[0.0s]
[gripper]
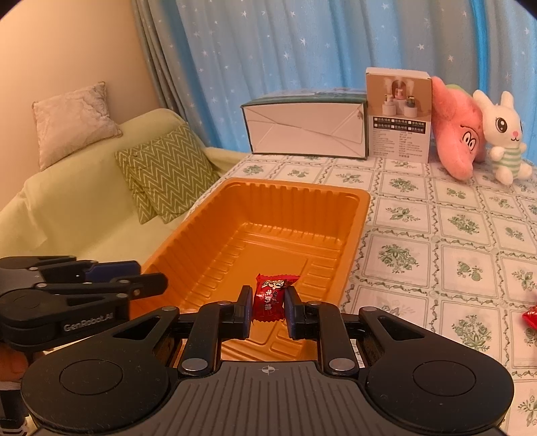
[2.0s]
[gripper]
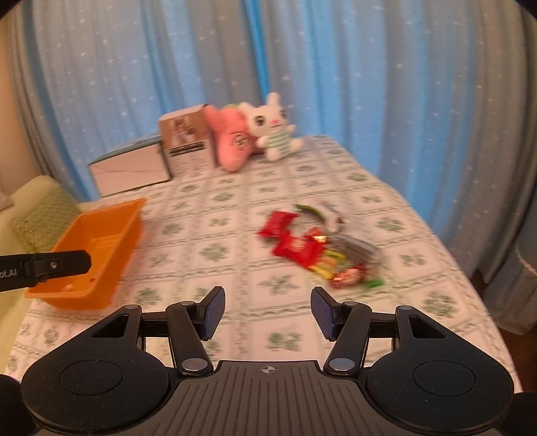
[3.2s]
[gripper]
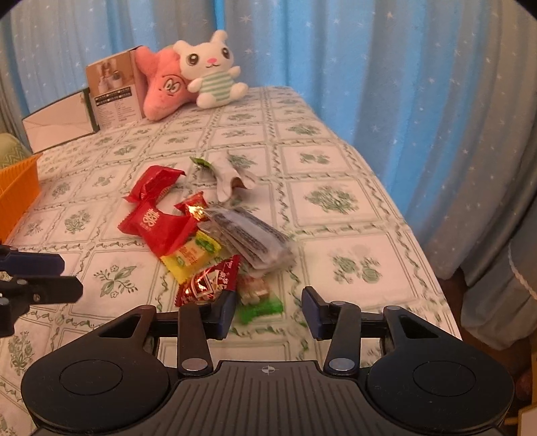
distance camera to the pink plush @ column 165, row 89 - 0.467 m
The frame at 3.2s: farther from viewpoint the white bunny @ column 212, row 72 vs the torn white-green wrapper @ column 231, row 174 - the white bunny
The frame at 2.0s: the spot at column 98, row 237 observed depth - 0.514 m
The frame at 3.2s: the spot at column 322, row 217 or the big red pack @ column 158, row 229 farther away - the spot at column 322, row 217
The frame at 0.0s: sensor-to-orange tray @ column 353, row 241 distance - 0.235 m
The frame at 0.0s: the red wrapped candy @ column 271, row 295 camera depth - 0.136 m
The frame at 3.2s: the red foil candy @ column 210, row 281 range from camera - 0.162 m
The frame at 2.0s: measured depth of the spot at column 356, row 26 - 0.600 m
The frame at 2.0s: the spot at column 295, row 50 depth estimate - 0.662 m
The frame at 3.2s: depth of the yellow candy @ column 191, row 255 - 0.194 m
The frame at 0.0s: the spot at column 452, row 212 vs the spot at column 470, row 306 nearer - the spot at column 470, row 306
